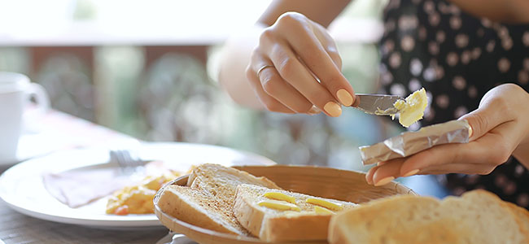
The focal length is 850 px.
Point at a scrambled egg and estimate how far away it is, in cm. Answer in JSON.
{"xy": [140, 194], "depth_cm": 81.6}
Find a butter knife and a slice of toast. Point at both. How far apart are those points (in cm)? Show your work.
Butter knife: pixel (377, 104), depth ≈ 79.7 cm
Slice of toast: pixel (281, 219), depth ≈ 64.2 cm
Offset across the image ≈ 12.9 cm
Depth offset = 79.7 - 64.2 = 15.5 cm
Straight-line distance = √(offset across the image² + depth offset²) = √(12.9² + 15.5²) = 20.2 cm
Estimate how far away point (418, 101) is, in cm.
78.3
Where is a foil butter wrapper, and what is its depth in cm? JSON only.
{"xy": [416, 141], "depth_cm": 66.4}
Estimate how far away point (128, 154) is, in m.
1.003
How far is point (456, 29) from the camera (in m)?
1.220
